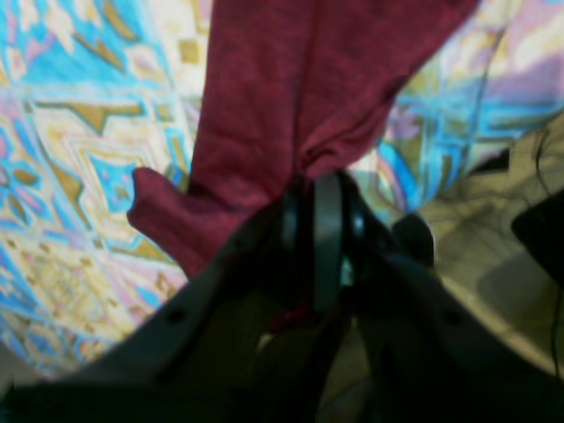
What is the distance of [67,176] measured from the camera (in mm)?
168

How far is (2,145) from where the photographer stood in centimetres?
17.6

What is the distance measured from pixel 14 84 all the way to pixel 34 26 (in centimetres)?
3.3

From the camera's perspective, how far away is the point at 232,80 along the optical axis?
100 millimetres

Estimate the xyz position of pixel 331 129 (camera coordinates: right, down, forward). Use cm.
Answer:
(1.4, -2.3, 9.0)

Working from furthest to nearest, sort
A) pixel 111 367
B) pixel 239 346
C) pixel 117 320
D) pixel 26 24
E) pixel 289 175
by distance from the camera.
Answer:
pixel 117 320, pixel 26 24, pixel 289 175, pixel 239 346, pixel 111 367

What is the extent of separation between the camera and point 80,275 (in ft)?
0.691

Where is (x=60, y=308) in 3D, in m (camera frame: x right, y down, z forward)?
(-0.156, 0.069, 0.246)

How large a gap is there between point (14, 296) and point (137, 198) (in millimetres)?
194

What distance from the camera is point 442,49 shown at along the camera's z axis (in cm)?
7.6

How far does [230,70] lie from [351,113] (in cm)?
4.0

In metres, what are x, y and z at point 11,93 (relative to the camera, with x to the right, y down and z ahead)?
(-0.118, -0.052, 0.154)

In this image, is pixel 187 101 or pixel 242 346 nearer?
pixel 242 346

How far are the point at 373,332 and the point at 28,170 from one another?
18.7 centimetres

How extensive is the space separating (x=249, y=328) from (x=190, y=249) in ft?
0.235

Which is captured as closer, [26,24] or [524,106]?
[524,106]

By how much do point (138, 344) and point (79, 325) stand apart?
0.233 m

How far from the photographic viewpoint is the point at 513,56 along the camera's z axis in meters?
0.070

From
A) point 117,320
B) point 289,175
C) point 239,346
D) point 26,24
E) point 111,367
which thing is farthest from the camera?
point 117,320

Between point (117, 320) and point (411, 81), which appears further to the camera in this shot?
point (117, 320)

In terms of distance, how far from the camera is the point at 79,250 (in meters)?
0.198

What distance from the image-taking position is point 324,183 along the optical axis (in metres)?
0.097

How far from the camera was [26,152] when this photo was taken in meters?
0.171
